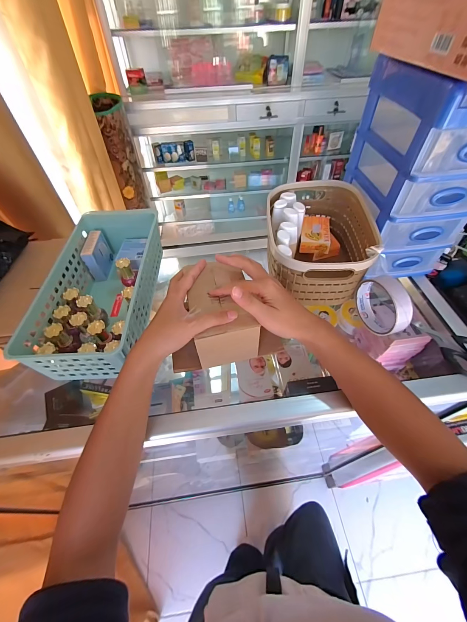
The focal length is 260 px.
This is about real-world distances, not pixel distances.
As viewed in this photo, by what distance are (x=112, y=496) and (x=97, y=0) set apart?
5.766 feet

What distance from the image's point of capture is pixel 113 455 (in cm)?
27.4

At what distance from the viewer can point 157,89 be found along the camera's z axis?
1.378 m

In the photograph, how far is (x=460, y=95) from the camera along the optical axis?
10.43 inches

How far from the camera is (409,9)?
277mm

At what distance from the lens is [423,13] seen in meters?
0.265

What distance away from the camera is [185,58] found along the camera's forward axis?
4.741 ft

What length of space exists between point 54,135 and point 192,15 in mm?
972

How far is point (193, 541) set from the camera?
1.050 meters

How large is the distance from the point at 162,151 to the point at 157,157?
0.155 feet

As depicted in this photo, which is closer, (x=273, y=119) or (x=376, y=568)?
(x=376, y=568)

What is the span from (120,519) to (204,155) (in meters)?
1.687

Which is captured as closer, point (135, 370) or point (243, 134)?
point (135, 370)

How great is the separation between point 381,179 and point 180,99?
55.49 inches

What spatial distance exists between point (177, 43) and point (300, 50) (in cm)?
65.8

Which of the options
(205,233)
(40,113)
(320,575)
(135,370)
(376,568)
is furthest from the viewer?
(205,233)

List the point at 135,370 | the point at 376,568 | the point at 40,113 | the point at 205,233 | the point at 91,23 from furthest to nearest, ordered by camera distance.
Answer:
the point at 205,233 > the point at 91,23 > the point at 376,568 > the point at 40,113 > the point at 135,370

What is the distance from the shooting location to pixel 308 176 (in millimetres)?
1649

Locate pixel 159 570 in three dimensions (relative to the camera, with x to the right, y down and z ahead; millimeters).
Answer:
(-284, 994, 1005)

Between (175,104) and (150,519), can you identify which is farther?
(175,104)

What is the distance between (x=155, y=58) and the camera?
1411 mm

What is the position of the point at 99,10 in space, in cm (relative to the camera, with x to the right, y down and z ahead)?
(-56.7, -127.3, 110.9)

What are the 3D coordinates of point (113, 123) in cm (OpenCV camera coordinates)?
(-50.1, -78.2, 109.1)
